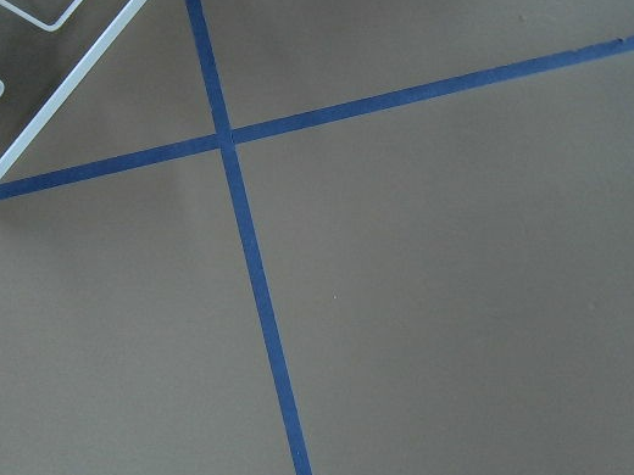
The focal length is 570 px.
- Is the camera more than 500 mm away from pixel (43,450)? (yes/no)
- No
- Could you check if pixel (167,283) is closer to the camera than 260 mm? (yes/no)
- No
- Give me the range from the camera to pixel (181,324).
- 361 mm
- depth from camera for pixel (15,385)
- 359 mm
- Depth of pixel (546,104) from the viewer?
- 366 mm
- I want to know how far pixel (15,385) is from pixel (181,324).
- 111 mm
- Depth estimate for pixel (345,68), please.
- 363 mm
- Distance of pixel (234,172) from the lens?
- 362 mm
